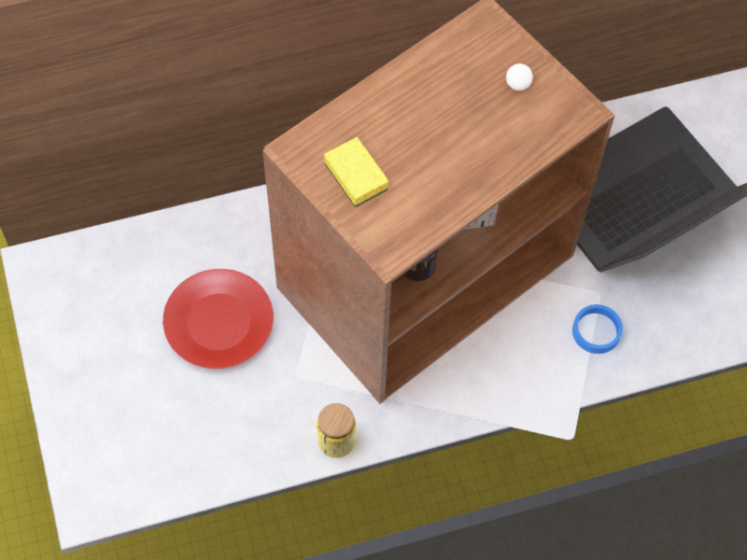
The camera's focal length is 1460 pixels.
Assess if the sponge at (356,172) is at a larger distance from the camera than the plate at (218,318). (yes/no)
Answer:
No.
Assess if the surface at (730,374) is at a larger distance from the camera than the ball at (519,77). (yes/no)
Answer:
Yes.
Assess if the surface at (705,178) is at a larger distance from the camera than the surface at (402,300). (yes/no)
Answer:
Yes.
